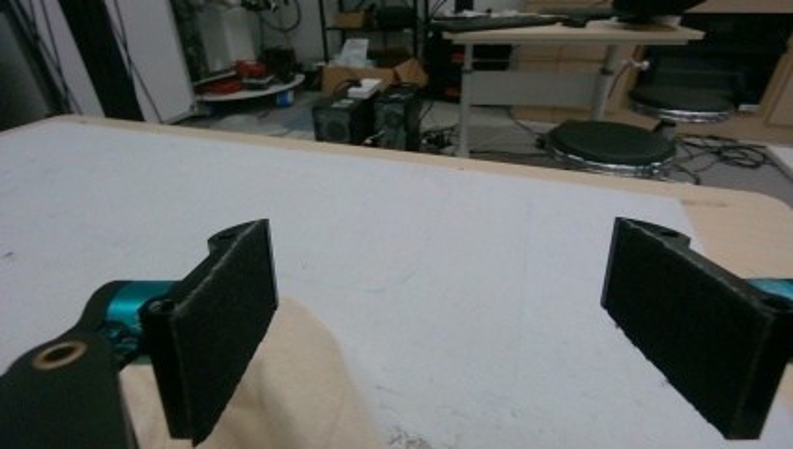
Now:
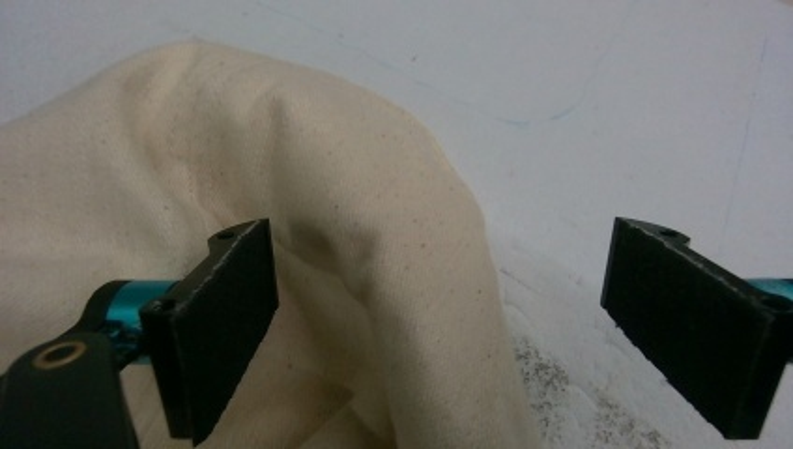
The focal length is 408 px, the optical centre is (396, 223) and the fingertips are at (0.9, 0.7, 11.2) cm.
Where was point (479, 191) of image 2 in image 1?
[356, 340]
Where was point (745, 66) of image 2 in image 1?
[519, 220]
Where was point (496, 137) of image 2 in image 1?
[364, 303]
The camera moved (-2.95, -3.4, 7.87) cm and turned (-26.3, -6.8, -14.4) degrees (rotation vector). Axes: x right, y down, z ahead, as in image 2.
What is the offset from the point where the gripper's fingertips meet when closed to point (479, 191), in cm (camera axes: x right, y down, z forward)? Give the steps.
Same point in image 1: (356, 340)
Lens distortion: small
With the camera's turn undone = (356, 340) rotated by (26.3, 6.8, 14.4) degrees = (402, 143)
Parallax in x = 402 − 479 = -77 px
Pixels from centre = 402 − 396 = 6 px
Depth = (focal length × move right − pixels from centre × move ahead) / parallax = (408 × (-2.95) − 6 × 7.87) / (-77) = (-1203.6 − 47.22) / (-77) = -1250.82 / (-77) = 16.2 cm
Right of the camera = (x − centre x) × depth / focal length = (479 − 396) × 16.2 / 408 = 3.3 cm
Down from the camera = (y − centre y) × depth / focal length = (191 − 223) × 16.2 / 408 = -1.3 cm
Offset = (right, down, depth) − fingertips = (3.3, -1.3, 16.2) − (0.9, 0.7, 11.2) = (2.4, -2.0, 5.0) cm
Would the fingertips close on that exact spot? no
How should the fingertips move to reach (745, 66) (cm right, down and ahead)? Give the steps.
Same point in image 1: (519, 220)
Lens distortion: small
With the camera's turn undone = (519, 220) rotated by (26.3, 6.8, 14.4) degrees = (612, 59)
Parallax in x = 612 − 745 = -133 px
Pixels from centre = 612 − 396 = 216 px
Depth = (focal length × move right − pixels from centre × move ahead) / parallax = (408 × (-2.95) − 216 × 7.87) / (-133) = (-1203.6 − 1699.92) / (-133) = -2903.52 / (-133) = 21.8 cm
Right of the camera ≈ 18.8 cm
Down from the camera ≈ -8.5 cm
Offset = (right, down, depth) − fingertips = (18.8, -8.5, 21.8) − (0.9, 0.7, 11.2) = (17.9, -9.2, 10.6) cm
Would the fingertips close on that exact spot? no
